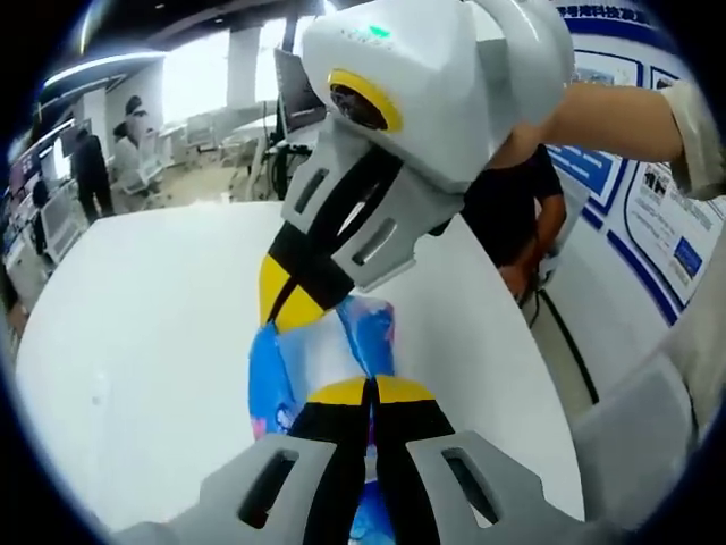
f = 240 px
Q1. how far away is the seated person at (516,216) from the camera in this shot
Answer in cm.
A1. approximately 68.8 centimetres

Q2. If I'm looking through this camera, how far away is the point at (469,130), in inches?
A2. approximately 2.1 inches

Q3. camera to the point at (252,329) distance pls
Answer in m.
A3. approximately 0.245 metres

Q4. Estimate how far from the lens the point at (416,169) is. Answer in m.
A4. approximately 0.091 metres

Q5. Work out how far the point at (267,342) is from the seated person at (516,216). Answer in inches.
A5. approximately 32.1 inches

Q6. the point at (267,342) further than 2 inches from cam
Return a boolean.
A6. true

